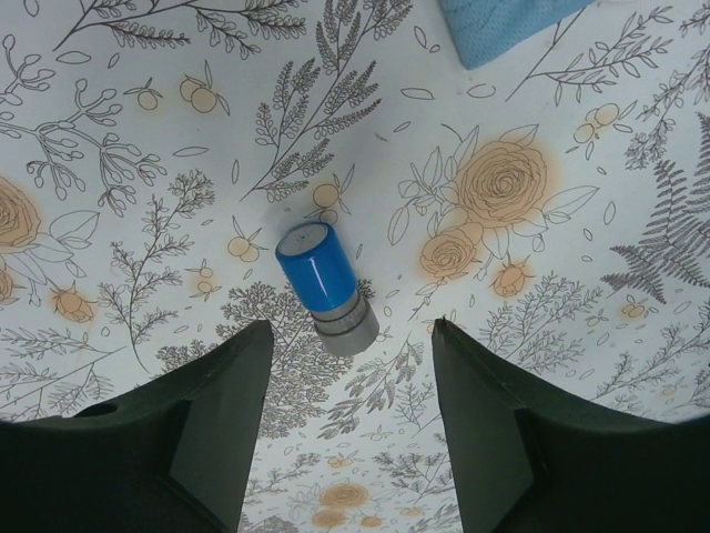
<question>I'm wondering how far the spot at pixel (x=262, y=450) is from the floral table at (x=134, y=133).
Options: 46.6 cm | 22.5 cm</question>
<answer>22.5 cm</answer>
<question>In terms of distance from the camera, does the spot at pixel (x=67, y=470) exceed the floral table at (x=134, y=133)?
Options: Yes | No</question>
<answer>No</answer>
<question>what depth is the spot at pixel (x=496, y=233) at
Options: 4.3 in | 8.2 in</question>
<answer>8.2 in</answer>
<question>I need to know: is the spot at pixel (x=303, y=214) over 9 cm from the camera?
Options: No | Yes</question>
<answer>Yes</answer>
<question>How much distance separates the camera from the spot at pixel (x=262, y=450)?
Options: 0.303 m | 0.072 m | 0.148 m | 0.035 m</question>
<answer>0.303 m</answer>
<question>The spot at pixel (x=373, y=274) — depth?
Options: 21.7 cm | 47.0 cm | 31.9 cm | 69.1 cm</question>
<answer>21.7 cm</answer>
